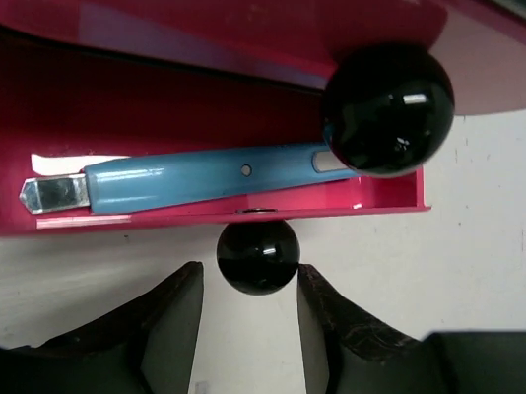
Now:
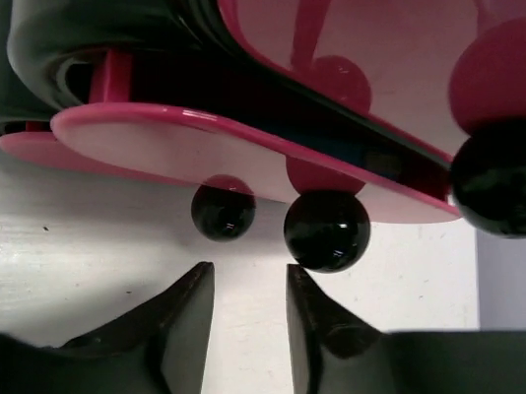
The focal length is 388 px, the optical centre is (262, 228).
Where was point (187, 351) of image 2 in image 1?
on the gripper
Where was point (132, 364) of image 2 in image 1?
on the gripper
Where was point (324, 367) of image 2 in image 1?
on the gripper
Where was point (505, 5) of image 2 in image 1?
out of view
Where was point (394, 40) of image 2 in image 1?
out of view
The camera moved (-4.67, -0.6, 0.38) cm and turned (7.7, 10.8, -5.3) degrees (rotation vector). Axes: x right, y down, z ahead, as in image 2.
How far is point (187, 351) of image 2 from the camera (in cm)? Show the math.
Same point in image 1: it moves with the camera, so can't triangulate
Depth ≈ 10.7 cm
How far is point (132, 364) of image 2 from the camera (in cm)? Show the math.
Same point in image 1: it moves with the camera, so can't triangulate
Depth ≈ 6.4 cm
